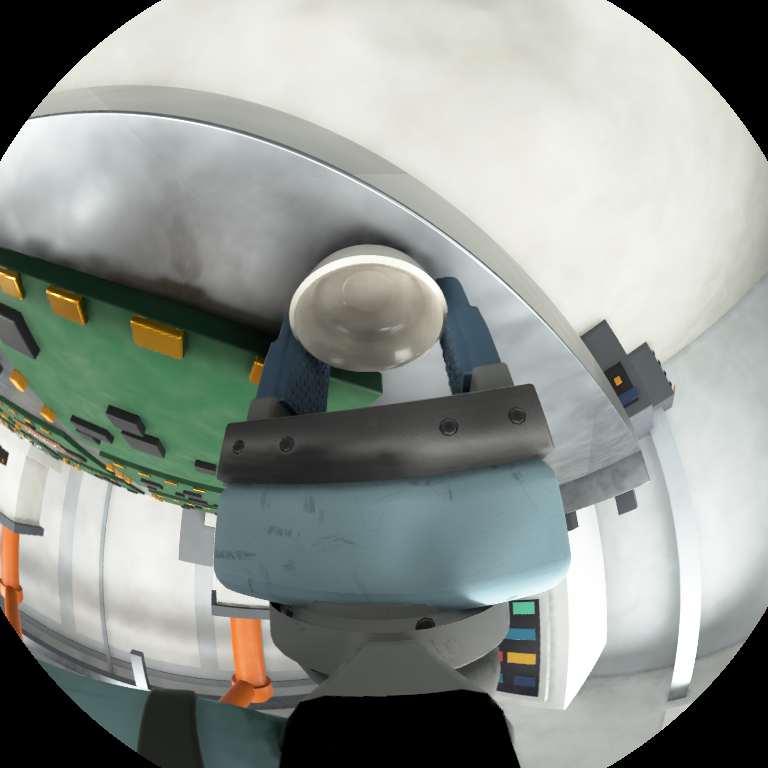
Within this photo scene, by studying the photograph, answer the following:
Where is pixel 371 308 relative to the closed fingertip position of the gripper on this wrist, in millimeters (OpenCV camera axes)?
(-2, -3, -9)

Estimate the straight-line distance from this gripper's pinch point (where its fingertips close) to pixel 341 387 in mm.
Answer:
54

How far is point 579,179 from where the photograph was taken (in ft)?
2.015

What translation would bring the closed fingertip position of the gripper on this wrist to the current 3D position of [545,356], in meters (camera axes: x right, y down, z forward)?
(0.124, 0.011, 0.047)

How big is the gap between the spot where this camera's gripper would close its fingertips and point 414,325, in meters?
0.021

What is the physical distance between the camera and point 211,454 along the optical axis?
10.86 inches

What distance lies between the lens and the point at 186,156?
0.056 meters

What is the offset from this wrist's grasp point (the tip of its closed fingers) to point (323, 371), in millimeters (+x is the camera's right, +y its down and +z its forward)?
(-26, 25, 1)

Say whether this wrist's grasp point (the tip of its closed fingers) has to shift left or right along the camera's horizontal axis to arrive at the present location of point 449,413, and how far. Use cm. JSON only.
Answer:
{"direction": "right", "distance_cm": 2.0}

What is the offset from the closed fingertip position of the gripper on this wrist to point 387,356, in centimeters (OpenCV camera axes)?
(0.5, 1.9, -0.6)

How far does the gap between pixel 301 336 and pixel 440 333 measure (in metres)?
0.055

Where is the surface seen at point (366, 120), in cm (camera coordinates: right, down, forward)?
(-5.3, -79.7, 52.8)

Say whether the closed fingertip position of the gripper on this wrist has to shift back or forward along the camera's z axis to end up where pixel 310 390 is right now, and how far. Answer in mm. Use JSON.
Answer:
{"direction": "back", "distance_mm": 19}

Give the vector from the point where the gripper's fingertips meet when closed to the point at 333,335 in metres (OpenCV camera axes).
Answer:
(-0.019, 0.009, -0.009)

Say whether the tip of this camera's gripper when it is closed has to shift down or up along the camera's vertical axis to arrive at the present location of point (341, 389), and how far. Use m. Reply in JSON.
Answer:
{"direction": "down", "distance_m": 0.035}

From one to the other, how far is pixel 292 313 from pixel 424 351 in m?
0.056

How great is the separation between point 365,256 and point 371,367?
5.6 cm

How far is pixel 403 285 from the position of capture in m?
0.106

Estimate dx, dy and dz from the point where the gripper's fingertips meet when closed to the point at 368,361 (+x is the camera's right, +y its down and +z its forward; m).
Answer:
(-0.004, 0.021, -0.006)

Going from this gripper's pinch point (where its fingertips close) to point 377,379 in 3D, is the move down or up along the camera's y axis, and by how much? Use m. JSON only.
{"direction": "down", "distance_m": 0.028}
